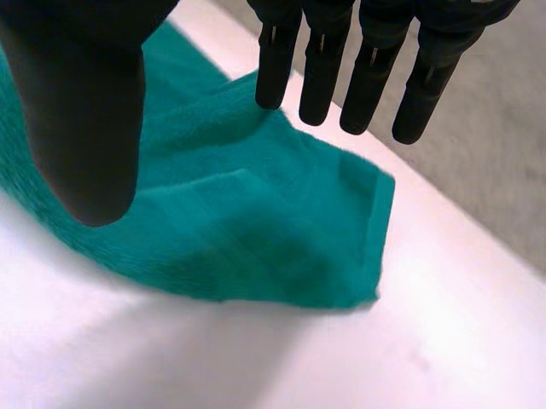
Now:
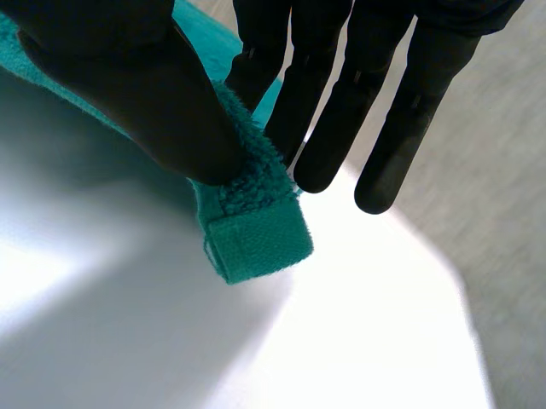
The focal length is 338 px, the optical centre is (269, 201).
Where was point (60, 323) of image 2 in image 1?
[258, 384]
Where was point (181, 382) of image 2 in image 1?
out of view
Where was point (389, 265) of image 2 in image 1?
[535, 313]
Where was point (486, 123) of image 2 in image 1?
out of view
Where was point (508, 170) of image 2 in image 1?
out of view
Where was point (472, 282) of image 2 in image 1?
out of view
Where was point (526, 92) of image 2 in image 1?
out of view
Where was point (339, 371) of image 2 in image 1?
out of view
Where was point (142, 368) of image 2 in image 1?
out of view
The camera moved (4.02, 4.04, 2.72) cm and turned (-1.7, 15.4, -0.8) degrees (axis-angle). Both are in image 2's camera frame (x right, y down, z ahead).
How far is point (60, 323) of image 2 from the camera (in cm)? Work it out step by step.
In image 1: (258, 384)
Lens distortion: small
Corrected for the turn = (258, 384) rotated by (1.7, -15.4, 0.8) degrees = (162, 379)
Parallax in x = 162 - 60 = 102 px
Pixels from centre = 162 - 269 = -107 px
Depth = (focal length * move right - pixels from centre * move ahead) / parallax = (338 * 4.02 - (-107) * 2.72) / 102 = (1358.76 - (-291.04)) / 102 = 1649.8 / 102 = 16.2 cm
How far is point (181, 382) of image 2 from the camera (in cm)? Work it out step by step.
In image 1: out of view, so can't triangulate
Depth by eye: about 17.2 cm
